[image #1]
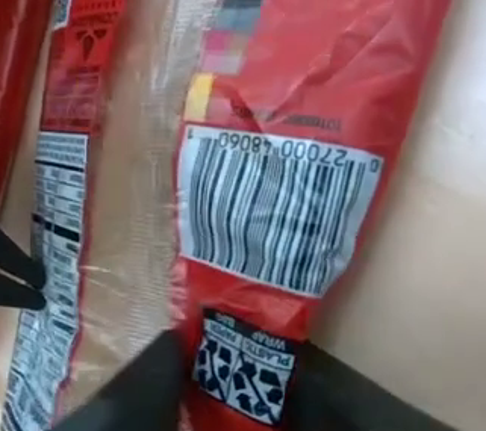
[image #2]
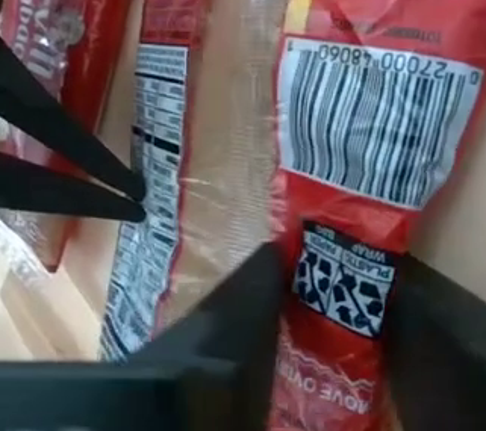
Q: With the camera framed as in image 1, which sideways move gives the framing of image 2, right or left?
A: left
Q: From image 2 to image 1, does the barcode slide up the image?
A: no
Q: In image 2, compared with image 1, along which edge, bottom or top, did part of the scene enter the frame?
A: bottom
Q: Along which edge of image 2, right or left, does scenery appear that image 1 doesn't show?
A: left
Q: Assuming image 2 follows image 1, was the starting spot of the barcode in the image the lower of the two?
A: yes
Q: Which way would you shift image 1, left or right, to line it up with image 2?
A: right
